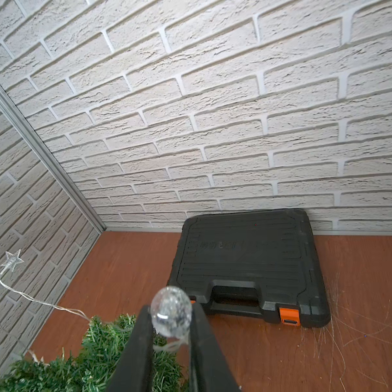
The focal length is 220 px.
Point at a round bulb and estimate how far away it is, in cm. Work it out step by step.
Position in the image: (171, 310)
Edges: (149, 309), (191, 314)
Span in pixels = √((191 - 149)² + (314 - 309)²) = 42 px
Real span ≈ 1.8 cm
Distance from the camera = focal length · real span / span in pixels = 220 · 1.8 / 42 = 9.4 cm
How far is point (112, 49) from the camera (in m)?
0.509
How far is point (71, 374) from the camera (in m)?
0.264
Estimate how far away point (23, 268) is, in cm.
77.0
